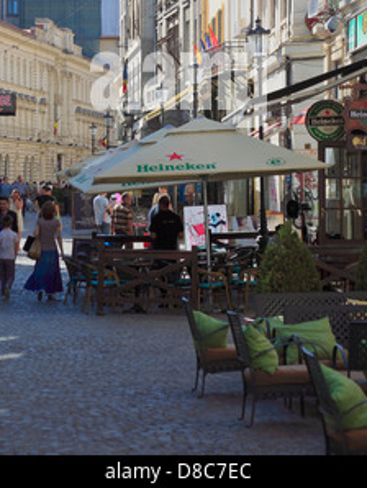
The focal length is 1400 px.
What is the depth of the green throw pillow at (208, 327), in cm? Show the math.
Opposite edges: (208, 314), (208, 348)
Actual size: about 27.5 cm
Size in the image = 348 - 314 = 34 px
Depth = focal length * actual size / size in the image = 1400 * 27.5 / 34 = 1132.4 cm
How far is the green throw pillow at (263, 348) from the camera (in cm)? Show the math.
Opposite edges: (255, 325), (268, 373)
Actual size: about 36.5 cm
Size in the image = sqrt((268 - 255)^2 + (373 - 325)^2) = 50 px
Depth = focal length * actual size / size in the image = 1400 * 36.5 / 50 = 1022.0 cm
